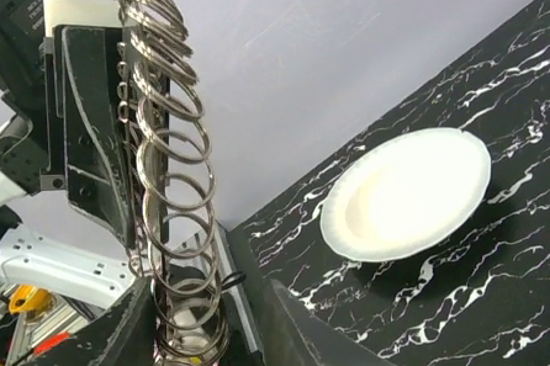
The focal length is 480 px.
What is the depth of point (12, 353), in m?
1.098
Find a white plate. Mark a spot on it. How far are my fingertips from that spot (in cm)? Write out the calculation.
Where the fingertips would meet: at (208, 287), depth ≈ 14.9 cm
White plate: at (407, 195), depth ≈ 59.6 cm
Forward = object depth − fingertip depth = 59.6 − 14.9 = 44.7 cm
Right of the fingertips ≈ 24.0 cm
Down from the fingertips ≈ -5.6 cm
Straight-line distance = √(forward² + right² + down²) = √(44.7² + 24.0² + (-5.6)²) = 51.0 cm
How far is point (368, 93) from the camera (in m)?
0.814
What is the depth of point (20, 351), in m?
1.075
